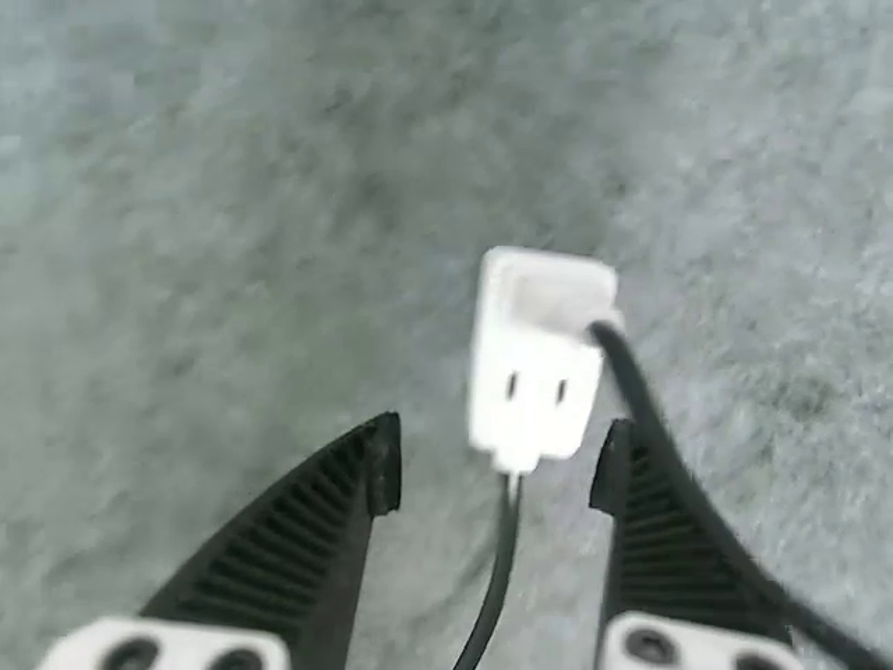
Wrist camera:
Operator: Is the white plug seen at <535, 362>'s width under 5 centimetres?
A) Yes
B) No
Robot: A) Yes
Operator: how long is the white plug seen at <535, 362> actually, not in the image
A) 3.5 centimetres
B) 2.2 centimetres
C) 9.0 centimetres
D) 5.6 centimetres
Robot: D) 5.6 centimetres
